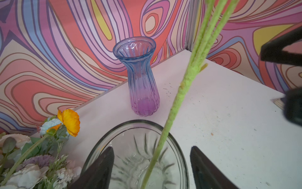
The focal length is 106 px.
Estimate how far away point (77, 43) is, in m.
0.361
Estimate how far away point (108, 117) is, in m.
0.390
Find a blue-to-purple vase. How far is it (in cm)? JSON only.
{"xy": [142, 85], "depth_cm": 28.9}
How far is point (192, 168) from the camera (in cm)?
9.0
